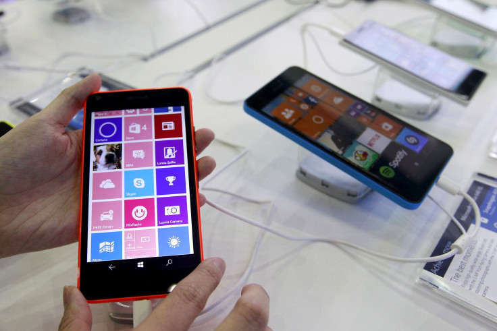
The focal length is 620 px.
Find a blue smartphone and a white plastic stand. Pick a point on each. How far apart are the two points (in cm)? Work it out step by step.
Blue smartphone: pixel (351, 135), depth: about 42.3 cm
White plastic stand: pixel (329, 178), depth: about 43.1 cm
Offset across the image: about 3.3 cm
Depth offset = 43.1 - 42.3 = 0.8 cm
Total distance = sqrt(offset across the image^2 + depth offset^2) = sqrt(3.3^2 + 0.8^2) = 3.4 cm
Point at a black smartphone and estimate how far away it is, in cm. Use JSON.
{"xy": [138, 195], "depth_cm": 38.2}
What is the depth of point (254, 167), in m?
0.461
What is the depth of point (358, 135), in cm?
42.4
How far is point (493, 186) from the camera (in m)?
0.431
